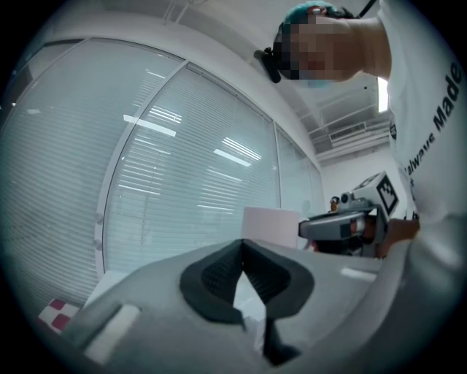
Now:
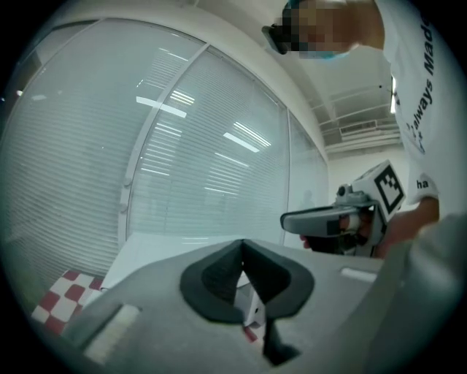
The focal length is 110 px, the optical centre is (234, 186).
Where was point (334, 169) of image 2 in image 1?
[328, 176]
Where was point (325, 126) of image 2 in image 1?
[314, 134]
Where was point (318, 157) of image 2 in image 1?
[310, 166]
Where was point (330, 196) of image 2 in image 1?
[326, 204]
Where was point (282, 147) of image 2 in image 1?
[269, 162]
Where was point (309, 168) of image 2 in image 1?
[302, 179]
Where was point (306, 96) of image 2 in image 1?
[293, 107]
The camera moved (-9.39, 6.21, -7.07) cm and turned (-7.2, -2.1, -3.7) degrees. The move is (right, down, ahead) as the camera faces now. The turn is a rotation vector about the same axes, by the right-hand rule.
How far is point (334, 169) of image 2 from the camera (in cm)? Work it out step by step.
Same point in image 1: (328, 176)
Lens distortion: too large to triangulate
Estimated depth ~ 258.4 cm
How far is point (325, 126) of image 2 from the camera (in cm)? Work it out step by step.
Same point in image 1: (314, 134)
Lens distortion: too large to triangulate
Estimated depth ~ 242.4 cm
